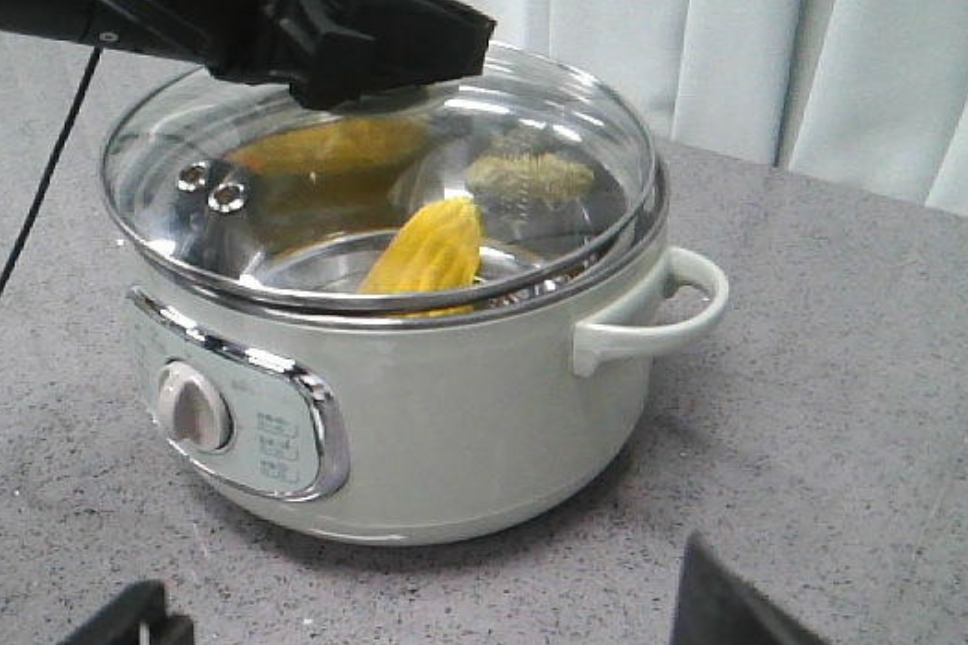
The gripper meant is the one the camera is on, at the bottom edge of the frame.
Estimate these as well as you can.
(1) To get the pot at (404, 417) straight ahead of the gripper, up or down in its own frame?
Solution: Down.
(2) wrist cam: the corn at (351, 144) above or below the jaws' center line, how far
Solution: 0.025 meters up.
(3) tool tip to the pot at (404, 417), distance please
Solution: 0.224 meters.
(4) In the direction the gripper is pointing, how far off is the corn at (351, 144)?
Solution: 0.388 meters.
